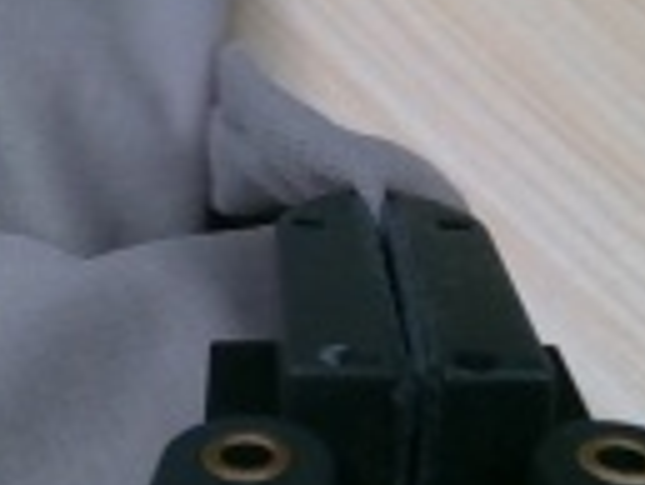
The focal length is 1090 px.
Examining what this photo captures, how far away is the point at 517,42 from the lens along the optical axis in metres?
0.23

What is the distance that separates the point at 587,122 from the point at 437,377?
0.16 m

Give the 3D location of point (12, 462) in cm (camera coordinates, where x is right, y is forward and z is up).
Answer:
(-3.8, 13.4, -2.7)

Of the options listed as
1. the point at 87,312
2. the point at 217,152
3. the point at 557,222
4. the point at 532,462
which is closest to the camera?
the point at 532,462

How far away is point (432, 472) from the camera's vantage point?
7.8 cm

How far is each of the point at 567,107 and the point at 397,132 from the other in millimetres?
36

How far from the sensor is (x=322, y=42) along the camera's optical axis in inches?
9.22

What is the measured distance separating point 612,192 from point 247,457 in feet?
0.51

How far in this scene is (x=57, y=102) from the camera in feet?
0.57

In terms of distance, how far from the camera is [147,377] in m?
0.15

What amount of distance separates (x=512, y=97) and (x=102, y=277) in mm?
108

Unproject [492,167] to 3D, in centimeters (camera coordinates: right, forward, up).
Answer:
(3.3, 21.7, 1.5)

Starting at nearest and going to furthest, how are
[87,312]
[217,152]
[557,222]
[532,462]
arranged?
1. [532,462]
2. [87,312]
3. [217,152]
4. [557,222]

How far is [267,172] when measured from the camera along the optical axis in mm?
165

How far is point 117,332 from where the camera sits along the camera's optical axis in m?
0.15

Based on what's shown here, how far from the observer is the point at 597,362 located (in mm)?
195

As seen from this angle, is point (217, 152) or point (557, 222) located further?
point (557, 222)

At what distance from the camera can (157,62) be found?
18.6cm

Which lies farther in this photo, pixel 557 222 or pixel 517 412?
pixel 557 222

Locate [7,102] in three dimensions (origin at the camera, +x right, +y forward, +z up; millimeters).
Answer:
(-51, 171, 22)

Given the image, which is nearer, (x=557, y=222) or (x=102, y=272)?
(x=102, y=272)

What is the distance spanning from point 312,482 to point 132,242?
113 mm
